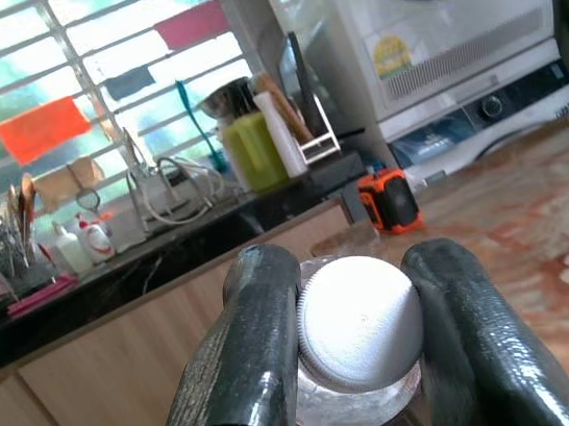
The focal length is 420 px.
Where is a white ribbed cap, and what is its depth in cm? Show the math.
Pixel: (359, 306)
Endpoints: (360, 256), (360, 392)
Size in pixels = 392 - 256 = 136 px
Actual size: about 2.8 cm
Depth = focal length * actual size / size in pixels = 420 * 2.8 / 136 = 8.6 cm
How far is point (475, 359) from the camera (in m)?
0.063
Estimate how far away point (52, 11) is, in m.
1.399
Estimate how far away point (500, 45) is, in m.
1.055
